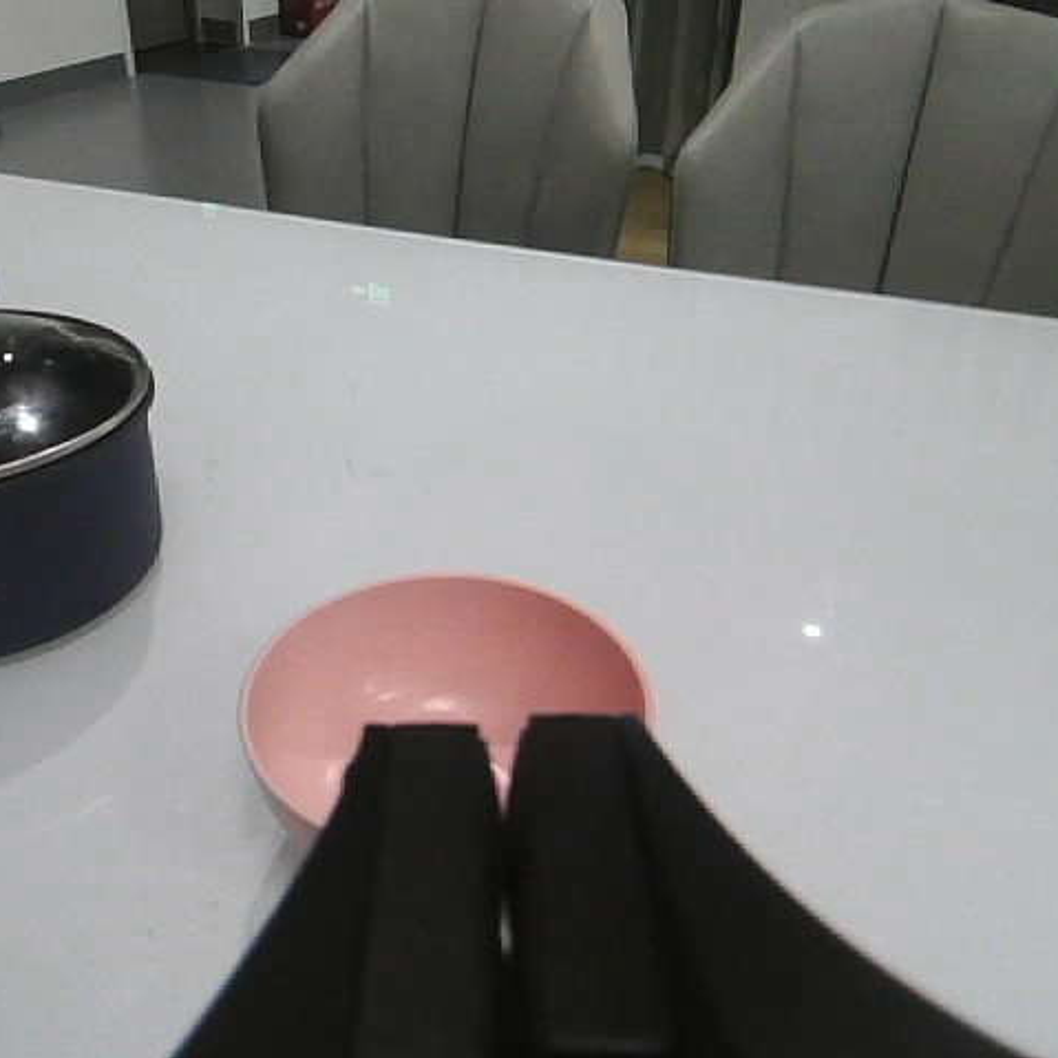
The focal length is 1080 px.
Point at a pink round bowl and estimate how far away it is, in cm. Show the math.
Position in the image: (491, 652)
Edges: (241, 734), (621, 642)
Size in the image = √((621 - 241)² + (734 - 642)²) = 391 px
True size ≈ 13.6 cm
Distance from the camera = focal length · true size / size in the image = 1080 · 13.6 / 391 = 37.6 cm
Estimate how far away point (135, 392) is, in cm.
47.2
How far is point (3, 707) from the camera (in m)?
0.431
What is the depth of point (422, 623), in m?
0.413
